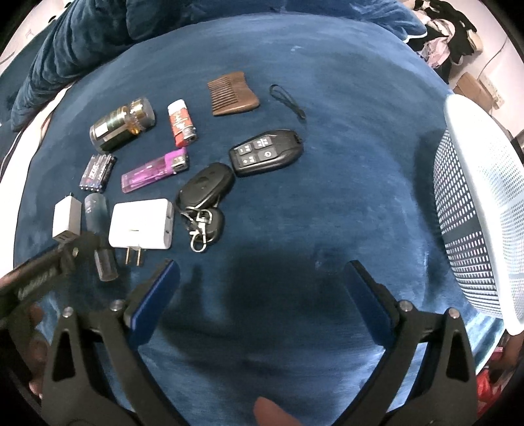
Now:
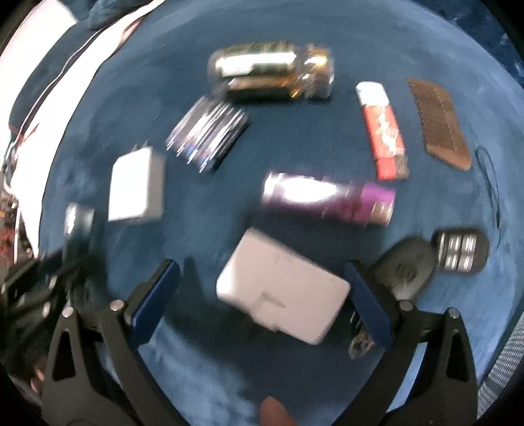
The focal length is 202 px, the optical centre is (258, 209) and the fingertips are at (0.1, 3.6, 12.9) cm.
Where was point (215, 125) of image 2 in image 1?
[100, 166]
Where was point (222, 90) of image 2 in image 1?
[100, 146]
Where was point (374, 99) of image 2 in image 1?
[175, 109]
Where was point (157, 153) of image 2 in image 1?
[77, 195]
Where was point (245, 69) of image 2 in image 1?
[105, 130]
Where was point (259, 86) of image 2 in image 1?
[115, 136]
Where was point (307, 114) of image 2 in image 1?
[144, 138]
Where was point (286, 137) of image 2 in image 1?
[134, 155]
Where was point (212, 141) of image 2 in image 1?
[99, 175]
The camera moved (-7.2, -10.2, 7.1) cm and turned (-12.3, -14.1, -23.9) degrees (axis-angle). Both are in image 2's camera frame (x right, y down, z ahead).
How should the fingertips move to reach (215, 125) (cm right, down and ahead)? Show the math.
Match in image 1: (100, 166)
Lens distortion: too large to triangulate
Depth ~ 13.7 cm
Right of the camera ~ -3.2 cm
Down from the camera ~ -6.2 cm
Offset = (right, down, depth) - fingertips = (-3.2, -6.2, 13.7) - (0.1, 3.6, 12.9) = (-3.3, -9.8, 0.8) cm
Between the fingers? no
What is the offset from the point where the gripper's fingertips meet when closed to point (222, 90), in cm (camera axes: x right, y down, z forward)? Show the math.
Match in image 1: (100, 146)
Lens distortion: too large to triangulate
Depth ~ 13.3 cm
Right of the camera ~ -2.7 cm
Down from the camera ~ -9.1 cm
Offset = (right, down, depth) - fingertips = (-2.7, -9.1, 13.3) - (0.1, 3.6, 12.9) = (-2.8, -12.7, 0.4) cm
Between the fingers? no
